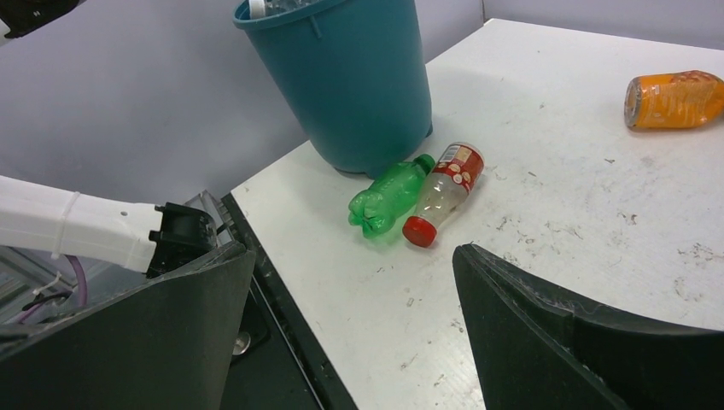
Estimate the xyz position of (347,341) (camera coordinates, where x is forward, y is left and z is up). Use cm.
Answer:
(41.0, 1.4, -15.2)

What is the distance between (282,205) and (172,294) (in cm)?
53.9

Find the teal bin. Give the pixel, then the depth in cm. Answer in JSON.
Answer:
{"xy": [358, 85], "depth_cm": 45.1}

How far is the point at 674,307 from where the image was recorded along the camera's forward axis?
0.33 metres

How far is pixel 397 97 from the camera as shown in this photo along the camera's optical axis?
1.577 ft

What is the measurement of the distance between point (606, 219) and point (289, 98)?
40.9cm

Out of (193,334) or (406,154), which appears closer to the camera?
(193,334)

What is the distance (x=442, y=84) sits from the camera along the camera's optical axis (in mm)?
717

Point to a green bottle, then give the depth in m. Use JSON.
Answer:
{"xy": [388, 196], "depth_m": 0.475}

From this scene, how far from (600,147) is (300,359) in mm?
462

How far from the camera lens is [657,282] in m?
0.35

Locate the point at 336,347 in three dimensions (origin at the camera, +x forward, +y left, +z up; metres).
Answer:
(0.409, 0.025, -0.158)

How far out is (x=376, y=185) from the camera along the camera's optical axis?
49.1cm

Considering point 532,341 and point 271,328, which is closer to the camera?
point 532,341

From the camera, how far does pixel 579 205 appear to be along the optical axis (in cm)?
43.2

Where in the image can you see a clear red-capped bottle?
(445,192)

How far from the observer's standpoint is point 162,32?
1.838 feet

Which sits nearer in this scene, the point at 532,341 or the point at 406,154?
the point at 532,341

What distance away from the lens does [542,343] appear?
0.263 ft

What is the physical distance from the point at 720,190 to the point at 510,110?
11.23 inches
